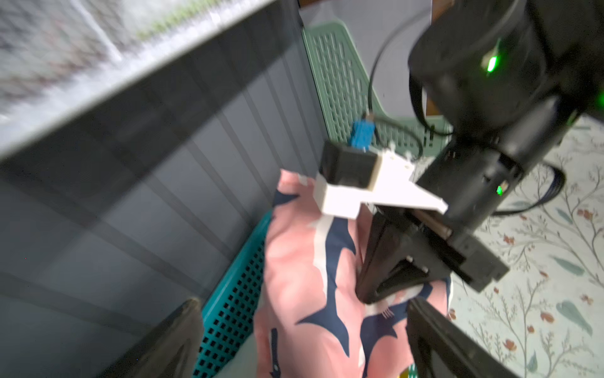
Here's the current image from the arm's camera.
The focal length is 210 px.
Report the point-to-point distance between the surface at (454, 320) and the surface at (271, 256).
approx. 26.5 cm
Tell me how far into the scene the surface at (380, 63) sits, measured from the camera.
approx. 38.3 cm
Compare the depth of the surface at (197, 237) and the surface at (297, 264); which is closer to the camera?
the surface at (297, 264)
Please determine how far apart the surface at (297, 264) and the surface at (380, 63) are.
approx. 36.9 cm
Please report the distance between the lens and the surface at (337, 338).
approx. 16.7 cm
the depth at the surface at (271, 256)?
approx. 17.8 cm
